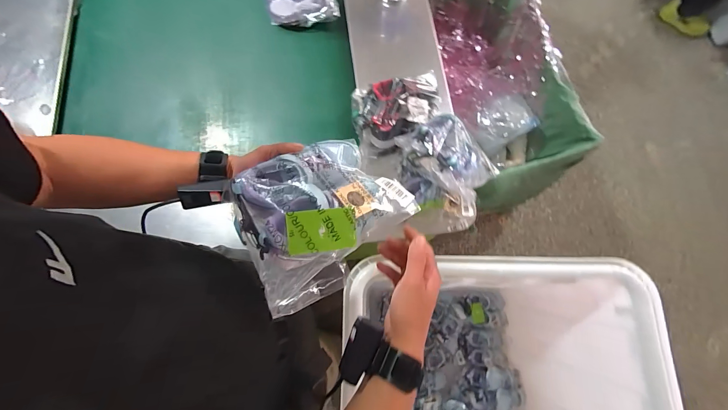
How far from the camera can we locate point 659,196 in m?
1.524

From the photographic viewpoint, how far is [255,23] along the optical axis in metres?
1.020

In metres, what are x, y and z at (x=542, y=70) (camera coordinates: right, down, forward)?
(0.596, -0.449, 1.022)

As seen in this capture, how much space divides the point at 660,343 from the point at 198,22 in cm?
162.9

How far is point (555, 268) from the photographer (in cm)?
76.2

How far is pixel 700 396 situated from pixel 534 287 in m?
0.970

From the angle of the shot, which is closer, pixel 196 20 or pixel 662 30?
pixel 196 20

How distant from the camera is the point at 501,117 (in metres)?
1.104

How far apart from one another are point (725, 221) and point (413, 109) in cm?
189.7

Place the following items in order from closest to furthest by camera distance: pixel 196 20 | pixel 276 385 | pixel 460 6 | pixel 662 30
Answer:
pixel 276 385
pixel 196 20
pixel 460 6
pixel 662 30

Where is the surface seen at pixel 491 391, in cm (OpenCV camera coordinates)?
(48.8, 71.3, 116.7)

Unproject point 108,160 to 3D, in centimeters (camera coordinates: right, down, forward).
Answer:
(-33.0, -5.8, 39.4)

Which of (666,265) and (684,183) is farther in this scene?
(684,183)

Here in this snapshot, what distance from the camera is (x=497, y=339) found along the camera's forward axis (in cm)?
127.3

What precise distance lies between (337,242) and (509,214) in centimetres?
134.0

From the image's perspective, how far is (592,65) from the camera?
1790 mm

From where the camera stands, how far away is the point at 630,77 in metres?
1.843

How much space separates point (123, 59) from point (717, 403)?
269.3cm

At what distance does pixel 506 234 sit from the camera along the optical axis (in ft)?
4.755

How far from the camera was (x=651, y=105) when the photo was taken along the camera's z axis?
1790 mm

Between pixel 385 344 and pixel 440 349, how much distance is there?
1.015m

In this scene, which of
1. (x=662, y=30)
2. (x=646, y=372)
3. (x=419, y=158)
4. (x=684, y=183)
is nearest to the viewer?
(x=419, y=158)

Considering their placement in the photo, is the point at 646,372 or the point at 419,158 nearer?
the point at 419,158
